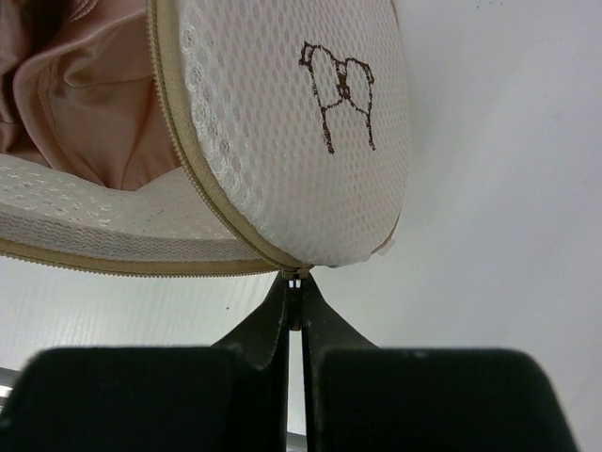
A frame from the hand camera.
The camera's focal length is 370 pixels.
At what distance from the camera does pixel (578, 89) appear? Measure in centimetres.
22cm
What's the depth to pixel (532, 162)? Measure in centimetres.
23cm
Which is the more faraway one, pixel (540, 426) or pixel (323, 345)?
pixel (323, 345)
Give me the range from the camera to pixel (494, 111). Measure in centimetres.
22cm
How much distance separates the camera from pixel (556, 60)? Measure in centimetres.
21cm
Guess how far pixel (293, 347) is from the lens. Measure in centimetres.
8cm
